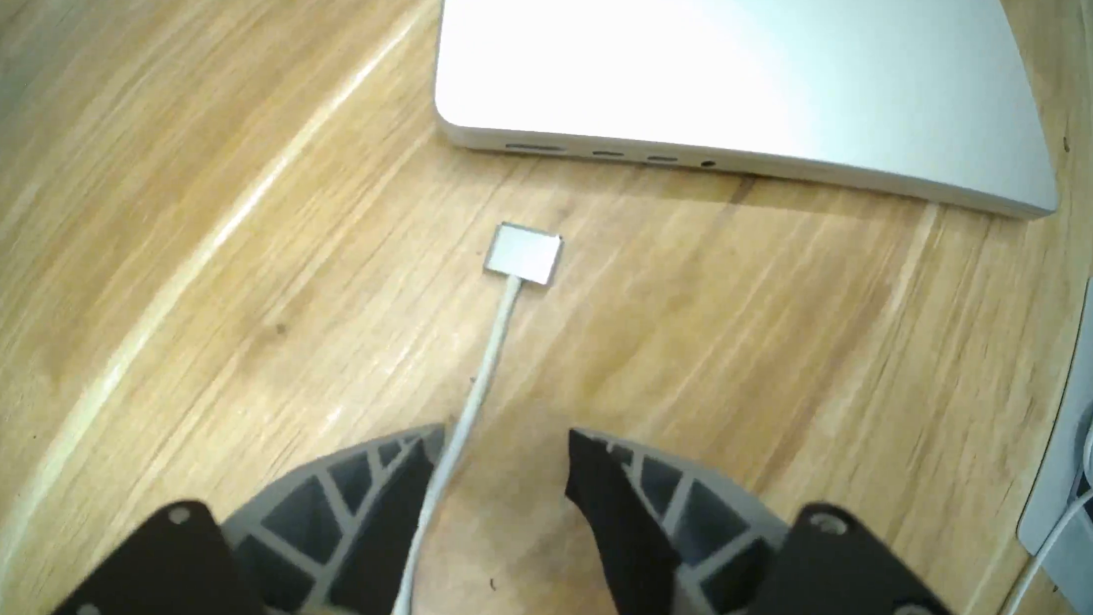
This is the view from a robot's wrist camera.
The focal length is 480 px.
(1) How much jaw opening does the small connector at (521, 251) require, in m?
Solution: 0.02 meters.
